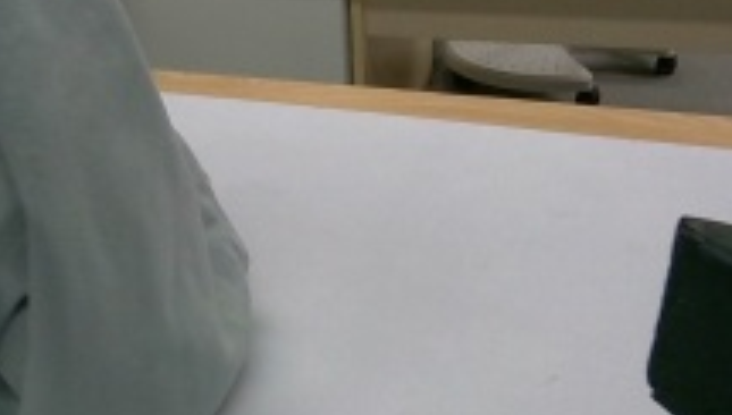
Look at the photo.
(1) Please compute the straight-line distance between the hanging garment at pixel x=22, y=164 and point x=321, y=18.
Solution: 150.6 centimeters
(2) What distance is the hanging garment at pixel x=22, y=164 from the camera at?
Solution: 19.4 centimeters
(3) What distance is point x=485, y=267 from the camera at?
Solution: 35.4 centimeters
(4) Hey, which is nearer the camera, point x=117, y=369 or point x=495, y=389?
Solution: point x=117, y=369
